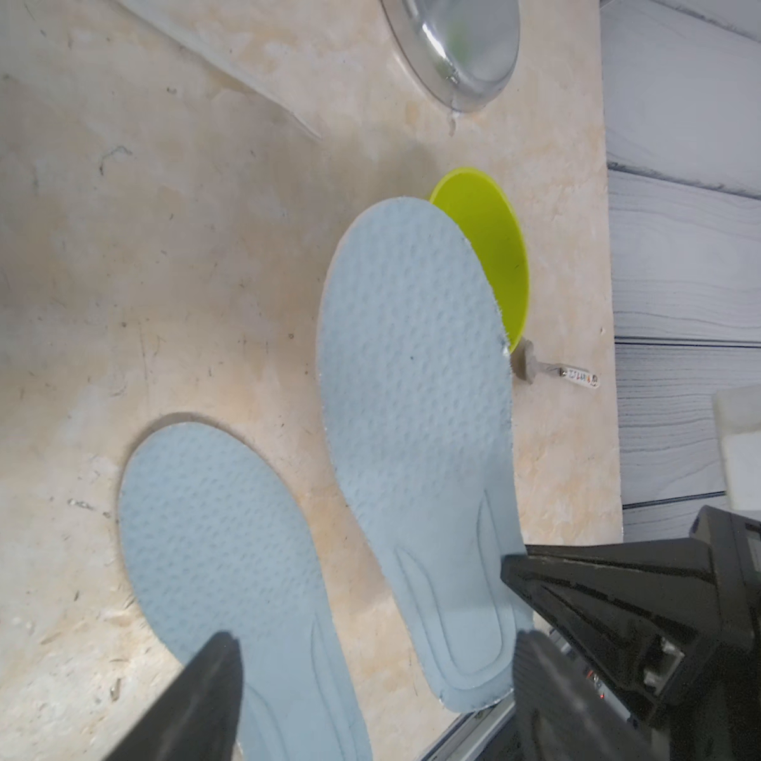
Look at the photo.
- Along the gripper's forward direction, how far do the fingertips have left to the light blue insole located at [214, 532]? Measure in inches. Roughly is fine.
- 4 inches
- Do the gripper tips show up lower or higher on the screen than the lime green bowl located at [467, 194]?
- lower
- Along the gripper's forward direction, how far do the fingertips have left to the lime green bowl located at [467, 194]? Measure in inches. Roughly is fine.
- 9 inches
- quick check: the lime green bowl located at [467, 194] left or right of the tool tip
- right
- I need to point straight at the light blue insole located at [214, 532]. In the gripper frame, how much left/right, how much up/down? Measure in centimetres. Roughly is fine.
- left: 7 centimetres, then down: 6 centimetres
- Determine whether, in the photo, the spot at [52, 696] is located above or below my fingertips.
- below
